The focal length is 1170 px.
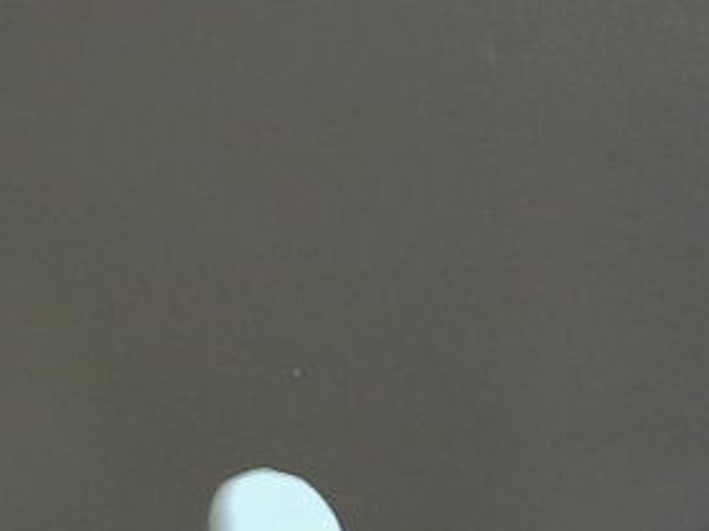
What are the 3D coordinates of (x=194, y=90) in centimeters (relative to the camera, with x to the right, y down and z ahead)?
(-3.9, -4.3, 28.8)

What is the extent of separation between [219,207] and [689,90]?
0.111 meters

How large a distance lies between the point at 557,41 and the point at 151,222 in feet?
0.346

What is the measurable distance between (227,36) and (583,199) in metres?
0.093

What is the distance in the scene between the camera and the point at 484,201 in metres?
0.281

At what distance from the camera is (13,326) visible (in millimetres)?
286

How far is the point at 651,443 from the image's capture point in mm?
274

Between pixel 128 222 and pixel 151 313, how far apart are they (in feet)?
0.077

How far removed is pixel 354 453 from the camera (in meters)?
0.278

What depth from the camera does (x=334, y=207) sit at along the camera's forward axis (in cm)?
28.3

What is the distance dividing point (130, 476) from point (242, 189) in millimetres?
75

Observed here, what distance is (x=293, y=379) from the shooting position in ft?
0.920

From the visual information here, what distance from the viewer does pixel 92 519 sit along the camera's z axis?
0.281 meters

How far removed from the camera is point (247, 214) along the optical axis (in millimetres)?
284

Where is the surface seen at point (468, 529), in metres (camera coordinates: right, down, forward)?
(0.026, 0.061, 0.275)

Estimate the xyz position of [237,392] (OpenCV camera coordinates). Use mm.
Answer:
(-28, 31, 281)

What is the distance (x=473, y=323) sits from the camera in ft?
0.915

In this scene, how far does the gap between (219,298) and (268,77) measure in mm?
55
